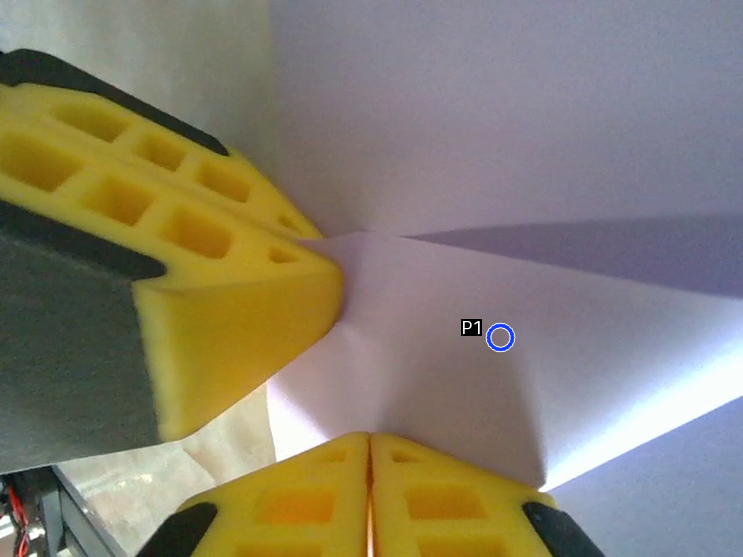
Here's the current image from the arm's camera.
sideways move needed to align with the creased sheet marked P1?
Right: 2.0 centimetres.

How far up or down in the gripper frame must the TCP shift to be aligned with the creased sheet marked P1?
Up: 3.2 centimetres.

